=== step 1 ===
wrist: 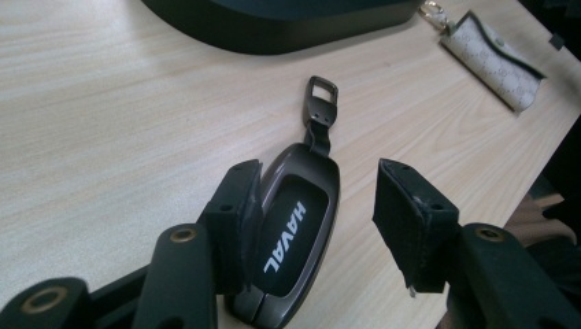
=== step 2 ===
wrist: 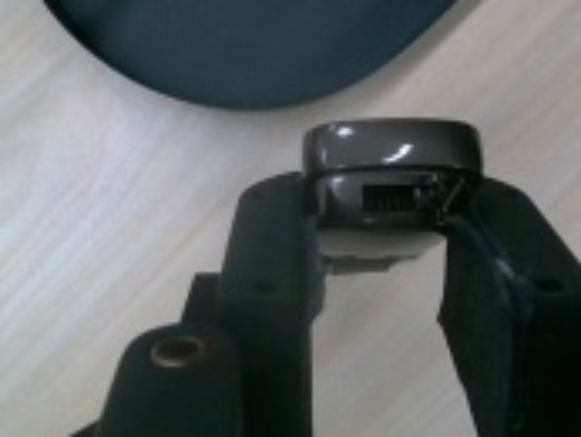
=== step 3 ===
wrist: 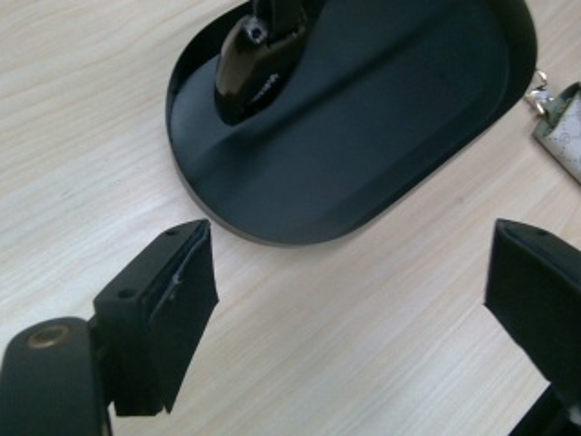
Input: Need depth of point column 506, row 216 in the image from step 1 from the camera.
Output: 0.219 m
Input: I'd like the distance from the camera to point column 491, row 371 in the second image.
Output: 0.085 m
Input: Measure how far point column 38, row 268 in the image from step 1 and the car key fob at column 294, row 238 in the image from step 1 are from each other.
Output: 0.097 m
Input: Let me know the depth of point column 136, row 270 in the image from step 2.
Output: 0.259 m
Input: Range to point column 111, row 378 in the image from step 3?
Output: 0.070 m
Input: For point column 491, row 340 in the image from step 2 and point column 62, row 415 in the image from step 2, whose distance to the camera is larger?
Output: Point column 62, row 415 in the image from step 2
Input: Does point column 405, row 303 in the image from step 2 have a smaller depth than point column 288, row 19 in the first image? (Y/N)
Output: N
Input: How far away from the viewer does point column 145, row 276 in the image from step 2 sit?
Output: 0.259 m
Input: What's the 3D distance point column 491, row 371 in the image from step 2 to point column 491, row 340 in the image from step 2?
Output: 0.004 m
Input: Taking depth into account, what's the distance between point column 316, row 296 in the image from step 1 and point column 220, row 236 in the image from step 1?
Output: 0.088 m
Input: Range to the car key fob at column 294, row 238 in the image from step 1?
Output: 0.132 m
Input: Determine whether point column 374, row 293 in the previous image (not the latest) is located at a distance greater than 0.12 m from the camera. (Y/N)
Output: Y
